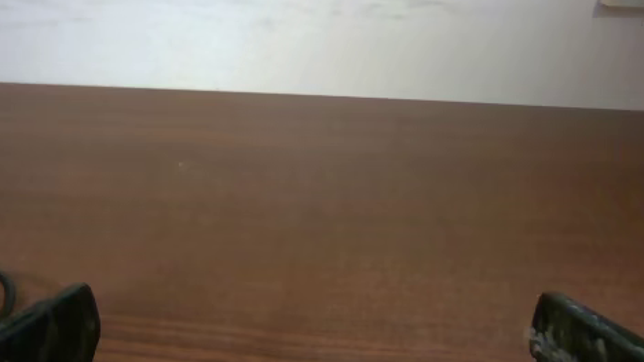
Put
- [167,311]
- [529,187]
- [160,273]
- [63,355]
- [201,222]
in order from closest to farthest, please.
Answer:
[63,355] < [167,311] < [160,273] < [201,222] < [529,187]

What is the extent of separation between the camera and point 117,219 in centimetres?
38.7

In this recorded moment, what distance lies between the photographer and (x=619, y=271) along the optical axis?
35.6 centimetres

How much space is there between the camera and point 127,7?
1.871 ft

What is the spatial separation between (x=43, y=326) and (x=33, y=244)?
1.094 ft

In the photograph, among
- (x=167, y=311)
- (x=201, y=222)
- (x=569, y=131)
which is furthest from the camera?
(x=569, y=131)

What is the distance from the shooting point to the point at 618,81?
60.9 cm

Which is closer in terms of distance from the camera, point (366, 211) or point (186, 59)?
point (366, 211)

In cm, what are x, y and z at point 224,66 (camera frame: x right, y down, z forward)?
(-13.4, -15.9, 61.0)

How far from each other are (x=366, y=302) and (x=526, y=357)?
0.348 feet

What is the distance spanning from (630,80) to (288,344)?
60.1 centimetres

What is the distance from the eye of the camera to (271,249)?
14.24 inches

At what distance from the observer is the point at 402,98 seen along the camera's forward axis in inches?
24.76

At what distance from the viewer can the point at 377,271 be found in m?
0.35

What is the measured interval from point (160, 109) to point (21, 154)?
16.5 cm

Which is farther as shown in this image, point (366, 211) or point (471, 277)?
point (366, 211)

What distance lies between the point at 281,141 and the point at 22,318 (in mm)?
443

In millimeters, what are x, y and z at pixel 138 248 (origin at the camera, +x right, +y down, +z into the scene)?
(-146, 53, 358)

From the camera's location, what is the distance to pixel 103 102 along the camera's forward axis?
58.8 centimetres

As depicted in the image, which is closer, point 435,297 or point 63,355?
point 63,355

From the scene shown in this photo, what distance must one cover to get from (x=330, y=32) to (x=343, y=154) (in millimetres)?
191

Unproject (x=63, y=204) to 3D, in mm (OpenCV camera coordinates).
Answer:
(-234, 21, 403)

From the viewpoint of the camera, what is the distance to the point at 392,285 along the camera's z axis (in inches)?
13.19
